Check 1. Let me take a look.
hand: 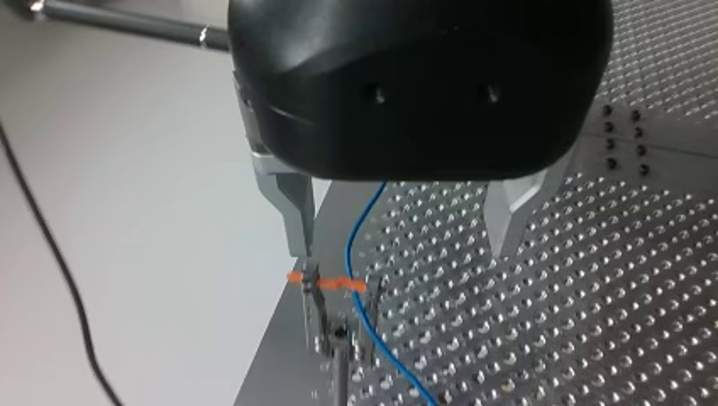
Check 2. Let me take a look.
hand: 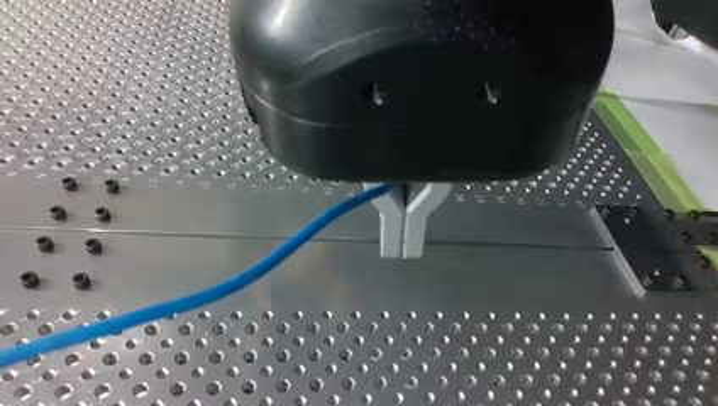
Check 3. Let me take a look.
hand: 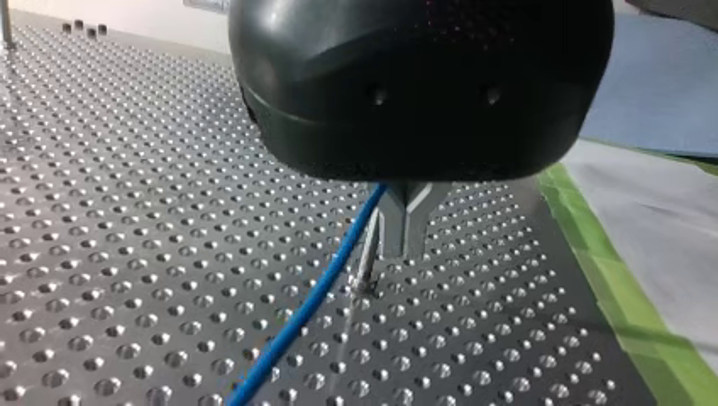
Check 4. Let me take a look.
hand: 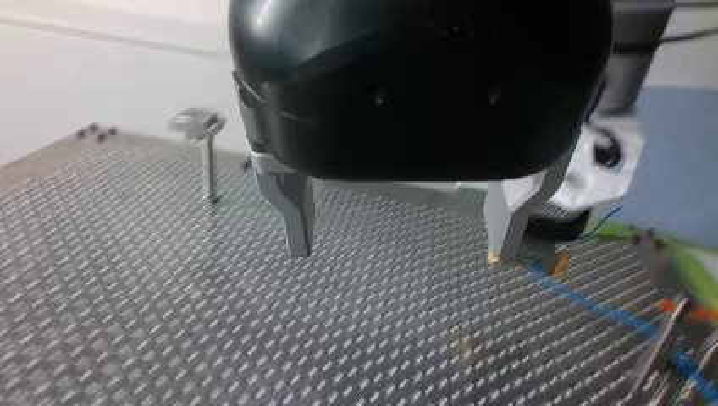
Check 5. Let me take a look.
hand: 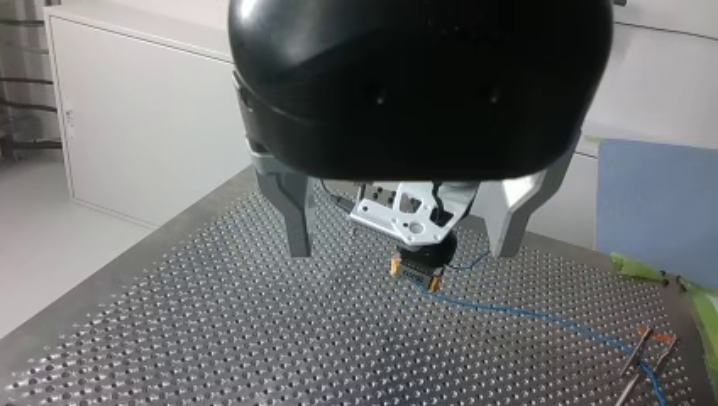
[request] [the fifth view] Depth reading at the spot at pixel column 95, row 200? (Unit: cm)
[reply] The camera is 195.6 centimetres from the spot at pixel column 95, row 200.
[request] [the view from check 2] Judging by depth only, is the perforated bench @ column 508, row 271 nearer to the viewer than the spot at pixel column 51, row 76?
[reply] Yep
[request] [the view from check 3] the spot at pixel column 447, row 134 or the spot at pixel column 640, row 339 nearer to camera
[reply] The spot at pixel column 447, row 134, by the look of it.
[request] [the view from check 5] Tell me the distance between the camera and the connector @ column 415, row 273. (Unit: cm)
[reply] The depth is 65.0 centimetres.
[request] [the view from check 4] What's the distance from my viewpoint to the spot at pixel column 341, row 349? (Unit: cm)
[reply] Close to 42.0 centimetres.
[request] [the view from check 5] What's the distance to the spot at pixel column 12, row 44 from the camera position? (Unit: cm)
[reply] Looks like 197.4 centimetres.
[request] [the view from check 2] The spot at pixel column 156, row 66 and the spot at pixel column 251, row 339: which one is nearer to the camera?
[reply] The spot at pixel column 251, row 339, by the look of it.
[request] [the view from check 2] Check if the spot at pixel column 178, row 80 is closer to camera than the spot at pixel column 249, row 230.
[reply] Nope
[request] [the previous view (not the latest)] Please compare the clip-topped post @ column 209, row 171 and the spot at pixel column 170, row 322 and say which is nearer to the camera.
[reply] The spot at pixel column 170, row 322 sits closer.
